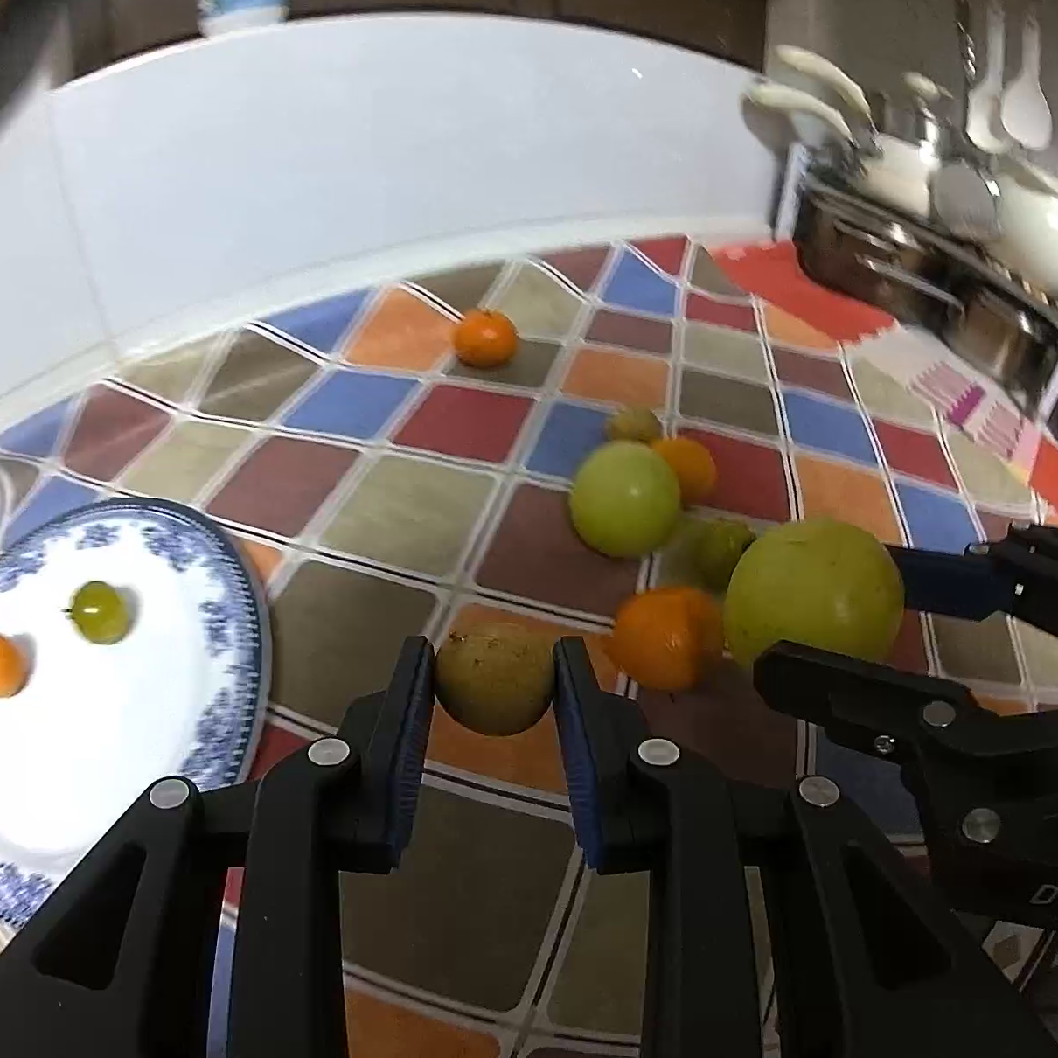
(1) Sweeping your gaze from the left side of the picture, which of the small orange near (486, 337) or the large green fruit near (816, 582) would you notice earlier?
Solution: the small orange
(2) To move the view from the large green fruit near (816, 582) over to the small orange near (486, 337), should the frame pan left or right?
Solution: left
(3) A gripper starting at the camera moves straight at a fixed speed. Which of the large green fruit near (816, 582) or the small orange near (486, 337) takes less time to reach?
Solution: the large green fruit
